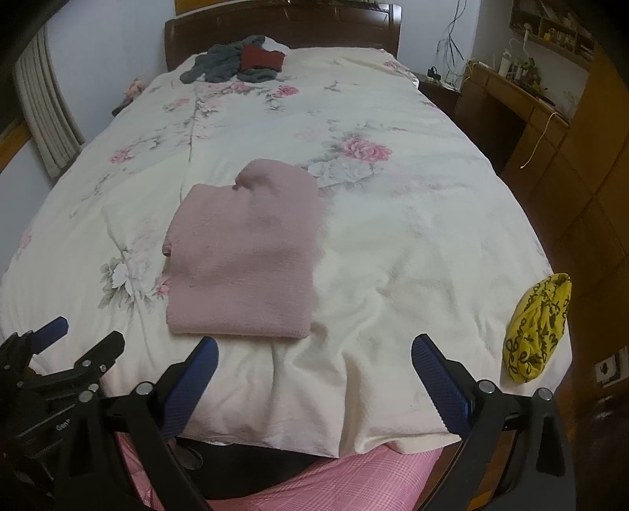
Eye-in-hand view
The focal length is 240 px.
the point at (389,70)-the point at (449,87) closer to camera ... the point at (389,70)
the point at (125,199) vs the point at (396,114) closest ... the point at (125,199)
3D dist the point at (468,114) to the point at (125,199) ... 2328 millimeters
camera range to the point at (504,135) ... 1278 millimeters
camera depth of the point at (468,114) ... 1440 millimeters
